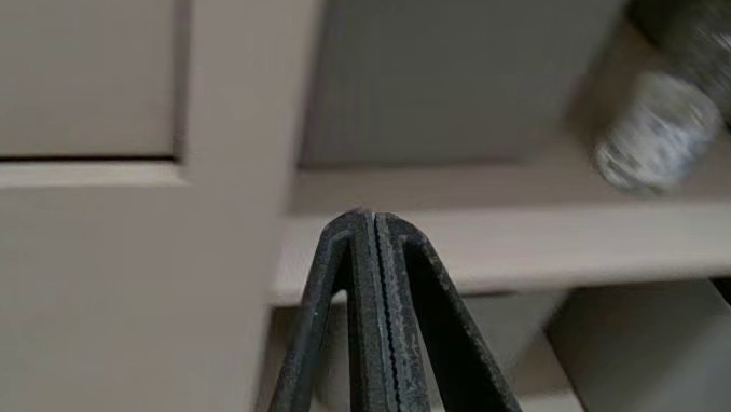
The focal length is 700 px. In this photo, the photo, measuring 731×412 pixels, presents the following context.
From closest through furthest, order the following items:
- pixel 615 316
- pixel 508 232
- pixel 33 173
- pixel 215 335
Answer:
pixel 33 173
pixel 215 335
pixel 508 232
pixel 615 316

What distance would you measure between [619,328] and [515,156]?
0.365 meters

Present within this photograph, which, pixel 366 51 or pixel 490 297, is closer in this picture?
pixel 366 51

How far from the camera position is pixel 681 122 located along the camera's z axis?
0.555 meters

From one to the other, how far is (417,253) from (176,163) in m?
0.244

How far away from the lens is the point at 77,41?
10.80 inches

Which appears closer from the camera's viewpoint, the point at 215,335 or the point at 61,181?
the point at 61,181

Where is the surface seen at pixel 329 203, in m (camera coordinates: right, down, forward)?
(-0.027, -0.002, 0.519)

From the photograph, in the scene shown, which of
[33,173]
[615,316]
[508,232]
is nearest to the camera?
[33,173]

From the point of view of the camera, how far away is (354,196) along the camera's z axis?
1.739 feet

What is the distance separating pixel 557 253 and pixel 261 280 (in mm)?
246

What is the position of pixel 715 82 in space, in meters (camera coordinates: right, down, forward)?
(0.255, -0.089, 0.536)

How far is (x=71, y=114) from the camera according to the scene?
0.979 ft

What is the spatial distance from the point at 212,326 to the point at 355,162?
0.592 ft

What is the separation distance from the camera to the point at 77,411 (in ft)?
1.416

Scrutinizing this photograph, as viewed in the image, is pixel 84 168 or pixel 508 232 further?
pixel 508 232

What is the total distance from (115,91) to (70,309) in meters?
0.136

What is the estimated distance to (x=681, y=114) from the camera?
0.552m

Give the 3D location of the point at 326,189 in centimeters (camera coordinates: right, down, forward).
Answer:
(-3.0, -1.2, 52.7)

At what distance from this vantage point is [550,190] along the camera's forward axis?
58.6 cm

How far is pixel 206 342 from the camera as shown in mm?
423

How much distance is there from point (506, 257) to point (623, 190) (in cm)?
15.0

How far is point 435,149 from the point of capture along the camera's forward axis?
1.796 ft
